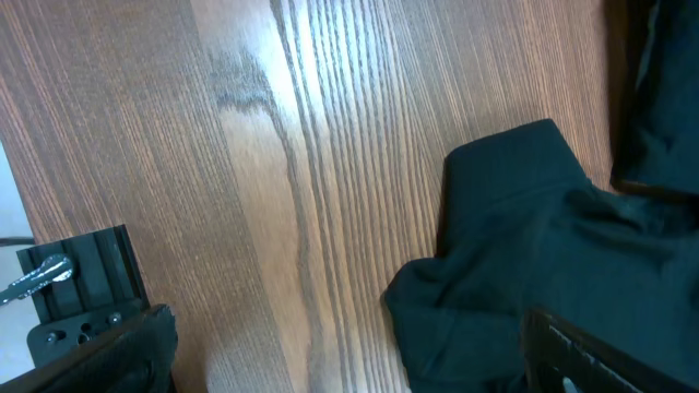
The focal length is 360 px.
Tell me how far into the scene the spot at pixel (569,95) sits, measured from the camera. About 327mm.
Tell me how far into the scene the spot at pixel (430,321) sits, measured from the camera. About 270mm.
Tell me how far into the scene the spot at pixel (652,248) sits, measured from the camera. About 337mm.
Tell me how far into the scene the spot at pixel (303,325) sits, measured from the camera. About 286mm.
